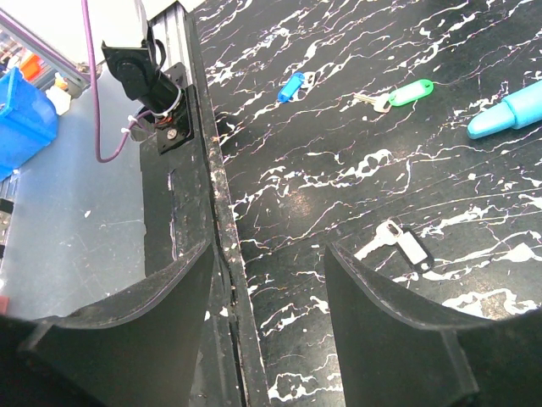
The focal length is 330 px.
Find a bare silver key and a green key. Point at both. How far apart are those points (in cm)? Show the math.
Bare silver key: at (381, 103), depth ≈ 38.9 cm
Green key: at (418, 89), depth ≈ 37.0 cm
Offset across the image ≈ 3.8 cm
Depth offset = 38.9 − 37.0 = 1.9 cm
Distance = √(offset across the image² + depth offset²) = √(3.8² + 1.9²) = 4.2 cm
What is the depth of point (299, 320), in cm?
33.6
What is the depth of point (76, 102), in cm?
78.7
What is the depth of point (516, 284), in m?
0.265
